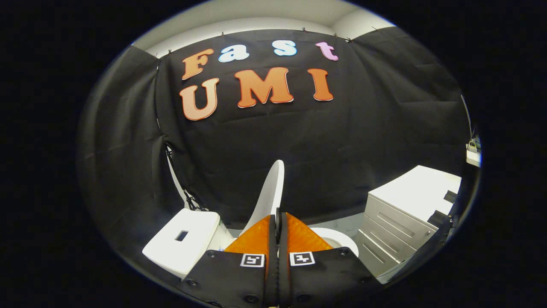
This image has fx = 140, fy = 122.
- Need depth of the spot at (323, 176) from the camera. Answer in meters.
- ~1.157 m
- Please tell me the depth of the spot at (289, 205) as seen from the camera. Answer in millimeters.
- ~1246 mm
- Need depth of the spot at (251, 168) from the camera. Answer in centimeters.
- ~110.3 cm
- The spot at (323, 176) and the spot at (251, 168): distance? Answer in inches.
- ~24.5 in
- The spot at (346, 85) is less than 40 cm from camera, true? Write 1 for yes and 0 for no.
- 0
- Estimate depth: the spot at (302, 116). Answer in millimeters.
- ~987 mm
